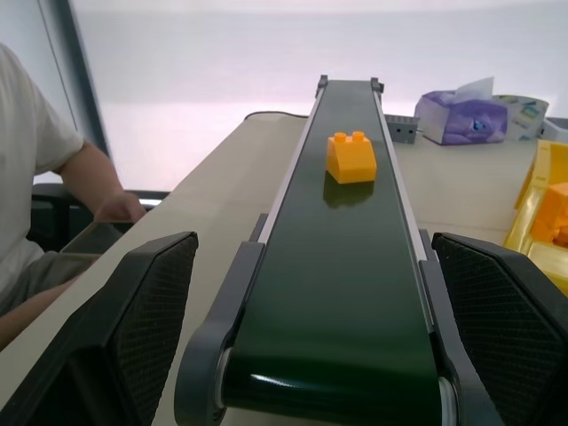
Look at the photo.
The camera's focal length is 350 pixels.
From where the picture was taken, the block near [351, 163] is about 26.5 centimetres away.
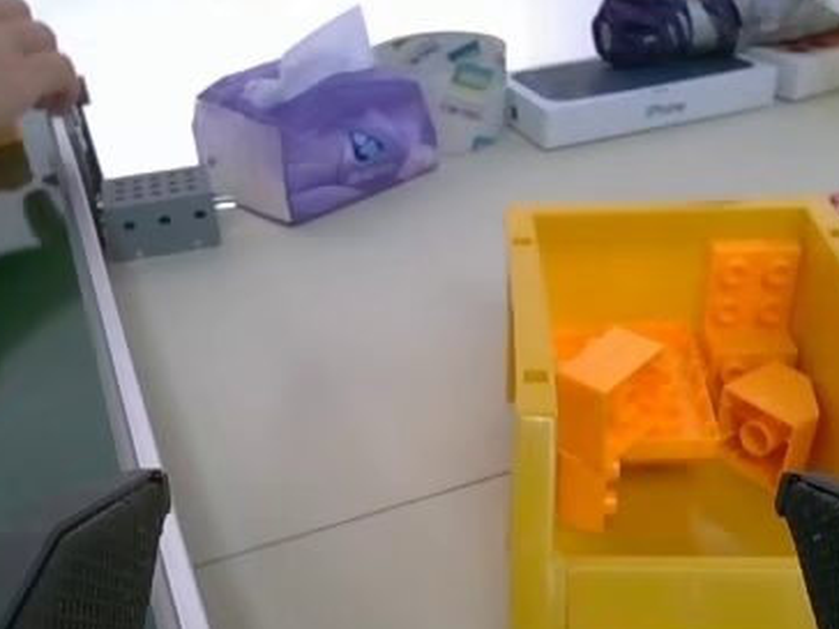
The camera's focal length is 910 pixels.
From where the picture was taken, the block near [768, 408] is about 29.6 centimetres away.
